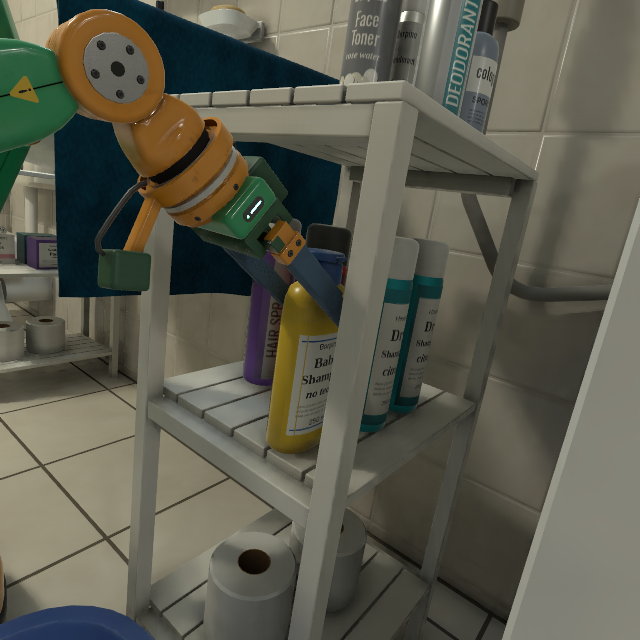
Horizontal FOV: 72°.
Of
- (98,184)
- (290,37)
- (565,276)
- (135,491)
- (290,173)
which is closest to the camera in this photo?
(135,491)

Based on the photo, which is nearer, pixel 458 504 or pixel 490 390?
pixel 490 390

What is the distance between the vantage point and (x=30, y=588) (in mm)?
731

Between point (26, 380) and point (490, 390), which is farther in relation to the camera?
point (26, 380)

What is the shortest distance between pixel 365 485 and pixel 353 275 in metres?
0.194

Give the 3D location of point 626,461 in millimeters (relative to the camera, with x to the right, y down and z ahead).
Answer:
(105, 49, 151)

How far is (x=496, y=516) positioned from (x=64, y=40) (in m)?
0.878

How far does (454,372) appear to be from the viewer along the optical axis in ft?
2.671

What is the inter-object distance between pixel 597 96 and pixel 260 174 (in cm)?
59.6

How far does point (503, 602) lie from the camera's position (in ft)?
2.628

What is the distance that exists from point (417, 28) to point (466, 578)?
35.57 inches

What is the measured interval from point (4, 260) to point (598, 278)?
4.985 ft

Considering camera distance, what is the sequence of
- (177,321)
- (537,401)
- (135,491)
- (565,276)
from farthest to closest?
(177,321) > (537,401) > (565,276) > (135,491)

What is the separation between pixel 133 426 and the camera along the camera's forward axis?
4.135 ft

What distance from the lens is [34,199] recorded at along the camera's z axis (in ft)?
5.855

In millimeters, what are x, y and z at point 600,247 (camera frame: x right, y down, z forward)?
(417, -108, 653)

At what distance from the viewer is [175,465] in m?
1.112

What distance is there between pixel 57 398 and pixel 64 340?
0.212 meters

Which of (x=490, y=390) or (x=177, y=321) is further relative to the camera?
(x=177, y=321)

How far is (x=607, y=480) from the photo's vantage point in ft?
0.510

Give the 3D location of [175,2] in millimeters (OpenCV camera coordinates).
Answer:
(-394, -867, 1199)

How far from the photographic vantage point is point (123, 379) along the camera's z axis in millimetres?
1548

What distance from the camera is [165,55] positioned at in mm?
632
